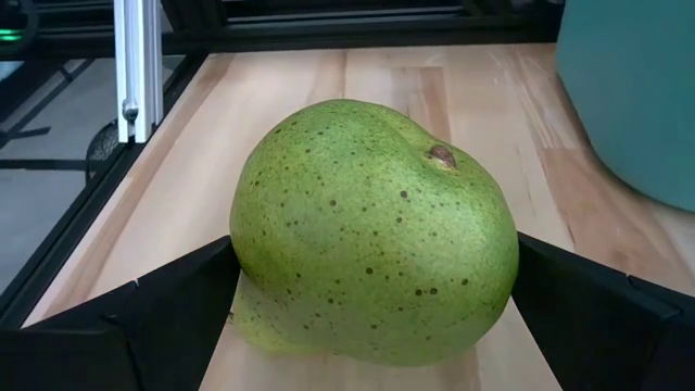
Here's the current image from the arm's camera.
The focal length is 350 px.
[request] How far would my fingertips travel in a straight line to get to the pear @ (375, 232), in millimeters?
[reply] 33 mm.
